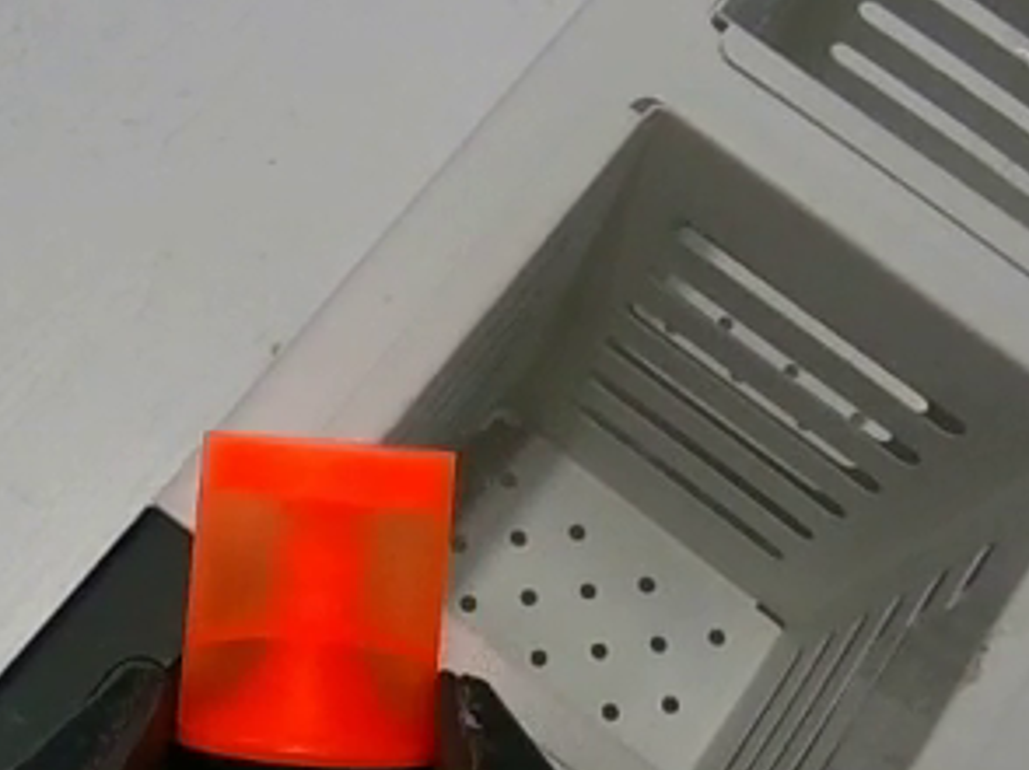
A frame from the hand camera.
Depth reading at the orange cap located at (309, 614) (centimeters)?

13.3 cm

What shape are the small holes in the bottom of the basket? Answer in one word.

Round

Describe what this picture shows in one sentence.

A gripper with dark jaws holds a bright orange, slightly see-through object next to a pale grey plastic basket with slotted sides and a perforated bottom, on a light surface.

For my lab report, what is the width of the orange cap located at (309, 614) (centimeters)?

2.5 cm

